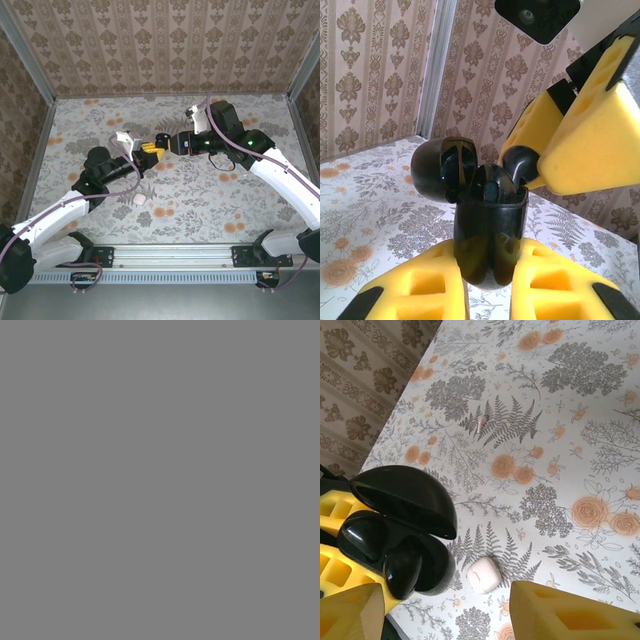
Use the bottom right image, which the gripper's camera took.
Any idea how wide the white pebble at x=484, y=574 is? approx. 4.7 cm
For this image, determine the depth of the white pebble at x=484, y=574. approx. 38.3 cm
